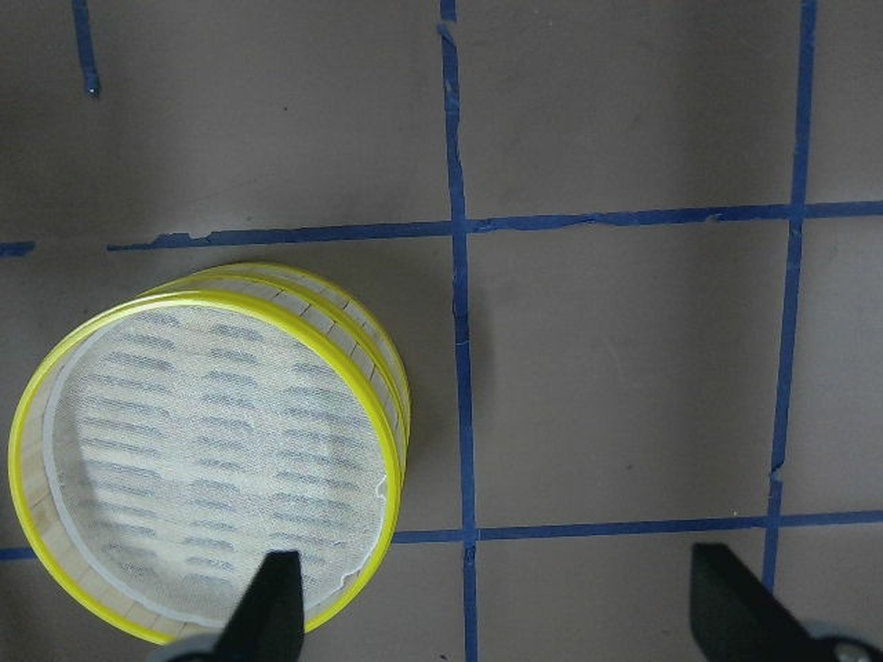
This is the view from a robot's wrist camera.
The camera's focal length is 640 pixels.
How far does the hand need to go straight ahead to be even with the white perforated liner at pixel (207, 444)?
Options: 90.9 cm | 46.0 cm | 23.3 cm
23.3 cm
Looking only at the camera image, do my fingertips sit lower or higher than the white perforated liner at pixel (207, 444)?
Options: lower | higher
lower
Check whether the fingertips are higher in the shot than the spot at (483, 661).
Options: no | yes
yes
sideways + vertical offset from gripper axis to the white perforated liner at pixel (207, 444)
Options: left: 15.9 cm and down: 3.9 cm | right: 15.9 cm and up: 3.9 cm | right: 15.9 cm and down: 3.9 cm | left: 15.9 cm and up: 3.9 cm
left: 15.9 cm and down: 3.9 cm
